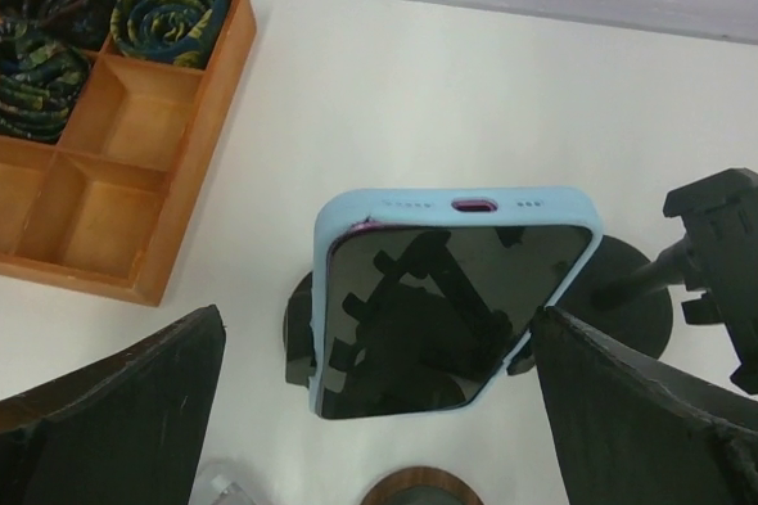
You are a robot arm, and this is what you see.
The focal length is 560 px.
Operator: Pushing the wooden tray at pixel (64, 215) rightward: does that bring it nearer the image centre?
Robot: yes
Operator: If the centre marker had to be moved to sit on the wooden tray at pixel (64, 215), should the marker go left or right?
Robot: left
